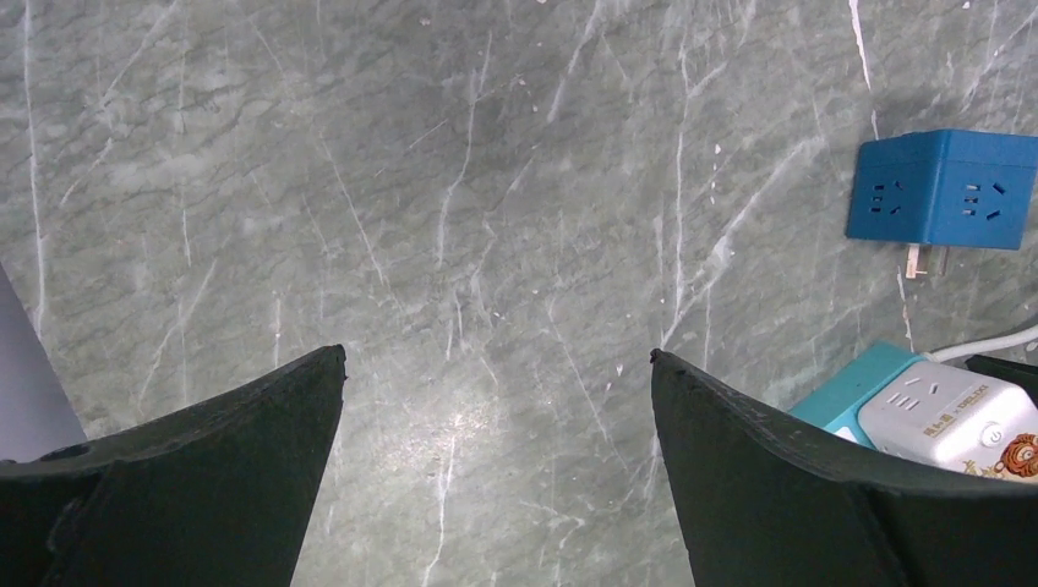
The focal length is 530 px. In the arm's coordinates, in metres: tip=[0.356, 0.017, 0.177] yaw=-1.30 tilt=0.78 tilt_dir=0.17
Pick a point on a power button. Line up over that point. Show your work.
Power button: pixel (993, 433)
Where the gripper would land: (481, 295)
Offset right in the picture: about 0.254 m
Offset up in the picture: about -0.061 m
Picture right, in the arm's axes = (cos(yaw), sin(yaw)) = (cos(-1.30), sin(-1.30)) = (0.267, -0.964)
Picture up, in the arm's axes = (-sin(yaw), cos(yaw)) = (0.964, 0.267)
Move = offset right * picture right + offset up * picture up = 0.254 * (0.267, -0.964) + (-0.061) * (0.964, 0.267) = (0.009, -0.261) m
Target = tip + move = (0.356, 0.017) + (0.009, -0.261) = (0.365, -0.244) m
Distance to move = sqrt(0.009^2 + (-0.261)^2) = 0.261 m
Already lined up (within 0.02 m)? 0.261 >= 0.02, so no
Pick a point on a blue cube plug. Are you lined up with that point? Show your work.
Blue cube plug: pixel (941, 180)
Where the gripper would land: (481, 295)
Offset right in the picture: about 0.234 m
Offset up in the picture: about 0.066 m
Picture right, in the arm's axes = (cos(yaw), sin(yaw)) = (cos(-1.30), sin(-1.30)) = (0.267, -0.964)
Picture up, in the arm's axes = (-sin(yaw), cos(yaw)) = (0.964, 0.267)
Move = offset right * picture right + offset up * picture up = 0.234 * (0.267, -0.964) + 0.066 * (0.964, 0.267) = (0.126, -0.208) m
Target = tip + move = (0.356, 0.017) + (0.126, -0.208) = (0.482, -0.191) m
Distance to move = sqrt(0.126^2 + (-0.208)^2) = 0.243 m
Lined up (within 0.02 m)? 0.243 >= 0.02, so no
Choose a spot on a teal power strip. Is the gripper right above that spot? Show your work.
Teal power strip: pixel (830, 406)
Where the gripper would land: (481, 295)
Offset right in the picture: about 0.215 m
Offset up in the picture: about -0.068 m
Picture right, in the arm's axes = (cos(yaw), sin(yaw)) = (cos(-1.30), sin(-1.30)) = (0.267, -0.964)
Picture up, in the arm's axes = (-sin(yaw), cos(yaw)) = (0.964, 0.267)
Move = offset right * picture right + offset up * picture up = 0.215 * (0.267, -0.964) + (-0.068) * (0.964, 0.267) = (-0.008, -0.225) m
Target = tip + move = (0.356, 0.017) + (-0.008, -0.225) = (0.348, -0.208) m
Distance to move = sqrt((-0.008)^2 + (-0.225)^2) = 0.225 m
Lined up (within 0.02 m)? 0.225 >= 0.02, so no
